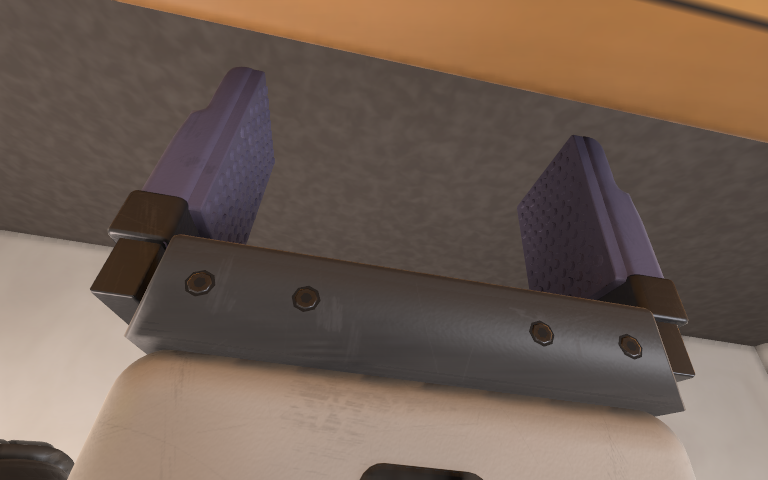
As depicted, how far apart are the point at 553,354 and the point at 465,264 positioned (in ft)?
4.95

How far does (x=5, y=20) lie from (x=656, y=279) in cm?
128.7

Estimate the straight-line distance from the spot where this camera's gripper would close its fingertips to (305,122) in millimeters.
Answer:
945

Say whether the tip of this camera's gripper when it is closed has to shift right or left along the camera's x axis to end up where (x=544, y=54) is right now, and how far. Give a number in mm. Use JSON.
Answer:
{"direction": "right", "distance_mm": 18}

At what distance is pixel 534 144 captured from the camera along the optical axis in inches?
39.28

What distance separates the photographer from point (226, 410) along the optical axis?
0.05 meters

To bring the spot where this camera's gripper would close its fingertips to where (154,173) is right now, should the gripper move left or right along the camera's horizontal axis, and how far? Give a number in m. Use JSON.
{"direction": "left", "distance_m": 0.059}

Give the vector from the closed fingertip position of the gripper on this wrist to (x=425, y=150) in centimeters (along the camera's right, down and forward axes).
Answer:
(10.9, -22.3, 92.0)

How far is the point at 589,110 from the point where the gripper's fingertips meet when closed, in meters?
0.96

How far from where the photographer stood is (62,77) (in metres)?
0.95

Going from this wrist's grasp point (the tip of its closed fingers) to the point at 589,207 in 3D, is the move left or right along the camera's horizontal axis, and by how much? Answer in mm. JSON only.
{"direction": "right", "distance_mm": 47}

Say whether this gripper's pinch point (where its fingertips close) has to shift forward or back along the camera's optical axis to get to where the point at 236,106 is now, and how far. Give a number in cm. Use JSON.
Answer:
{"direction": "back", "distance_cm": 3.1}

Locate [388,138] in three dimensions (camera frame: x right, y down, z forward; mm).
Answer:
(12, -281, 1022)

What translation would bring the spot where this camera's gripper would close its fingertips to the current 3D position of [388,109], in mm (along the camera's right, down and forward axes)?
(2, -303, 817)

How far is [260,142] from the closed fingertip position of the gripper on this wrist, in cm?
4.9

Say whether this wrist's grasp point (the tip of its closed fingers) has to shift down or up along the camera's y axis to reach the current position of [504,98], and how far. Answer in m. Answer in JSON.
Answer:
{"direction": "up", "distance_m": 0.310}

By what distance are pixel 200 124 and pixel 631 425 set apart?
0.355 ft

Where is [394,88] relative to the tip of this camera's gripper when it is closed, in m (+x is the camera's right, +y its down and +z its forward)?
(0.016, -0.335, 0.766)

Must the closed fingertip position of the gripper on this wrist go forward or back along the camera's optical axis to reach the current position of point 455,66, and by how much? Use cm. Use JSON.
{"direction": "back", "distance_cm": 6.1}

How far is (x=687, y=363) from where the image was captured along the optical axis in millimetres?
78
